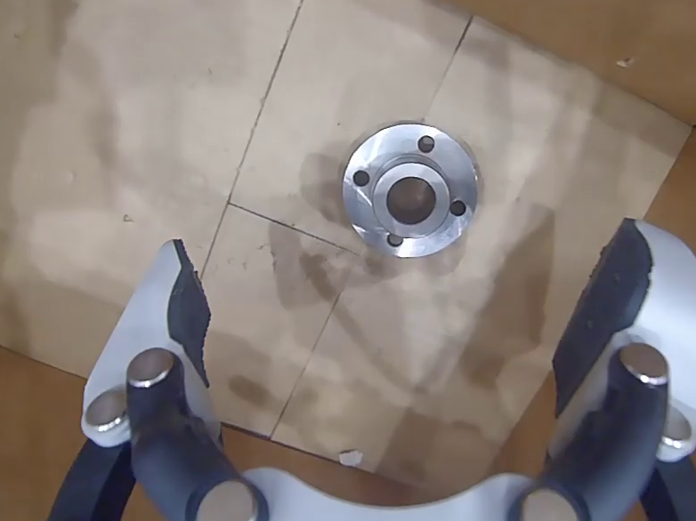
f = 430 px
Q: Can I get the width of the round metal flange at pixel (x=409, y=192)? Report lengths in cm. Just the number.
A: 5
